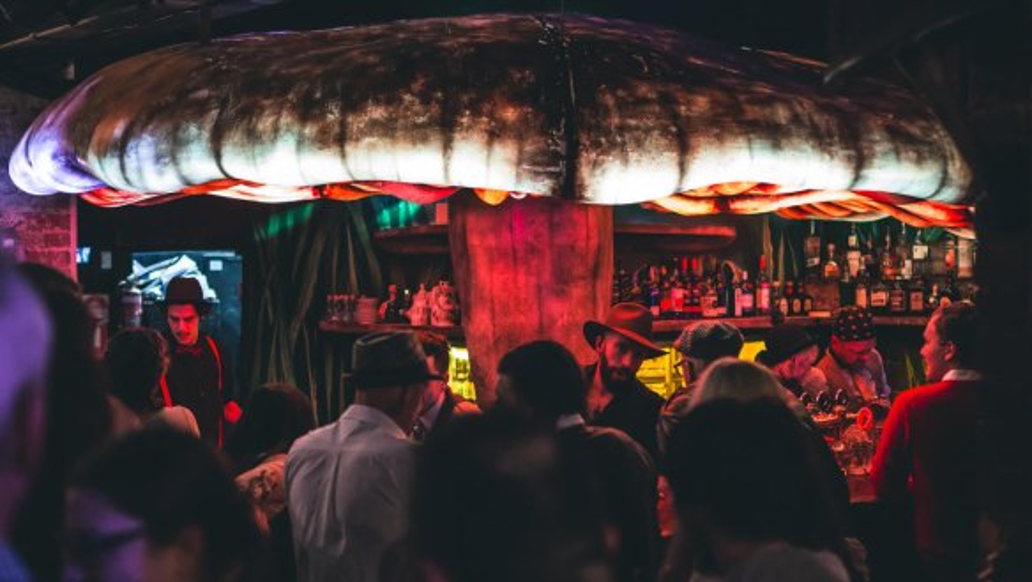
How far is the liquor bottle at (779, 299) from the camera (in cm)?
964.1
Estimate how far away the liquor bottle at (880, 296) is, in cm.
1010.2
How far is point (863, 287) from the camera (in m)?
10.133
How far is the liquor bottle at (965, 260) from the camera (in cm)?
989.8
